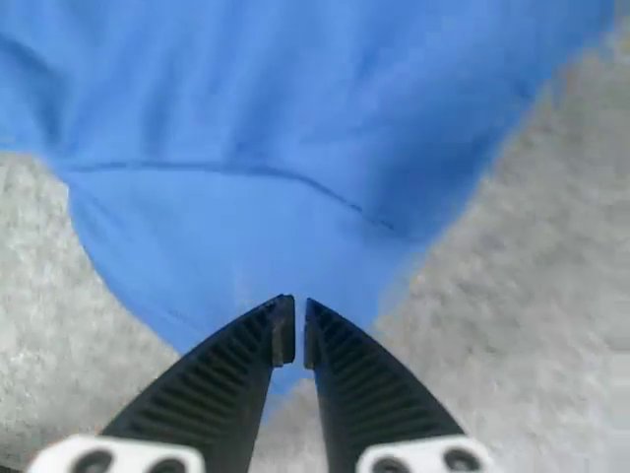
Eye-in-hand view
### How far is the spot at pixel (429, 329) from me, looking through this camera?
Roughly 8.0 in from the viewpoint.

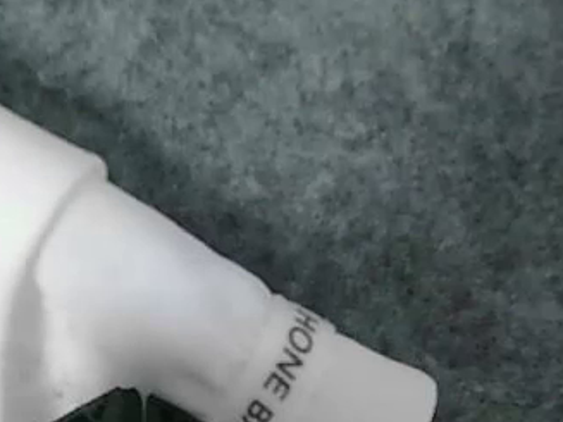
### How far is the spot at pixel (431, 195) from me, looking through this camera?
Roughly 5.1 in from the viewpoint.

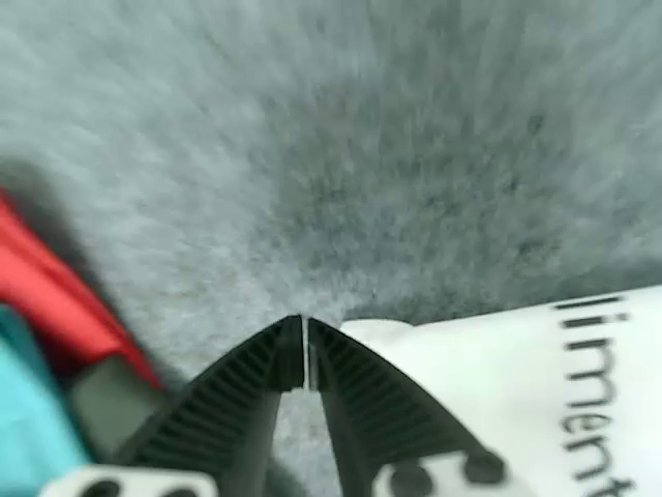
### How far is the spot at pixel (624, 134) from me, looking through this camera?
Roughly 5.2 in from the viewpoint.

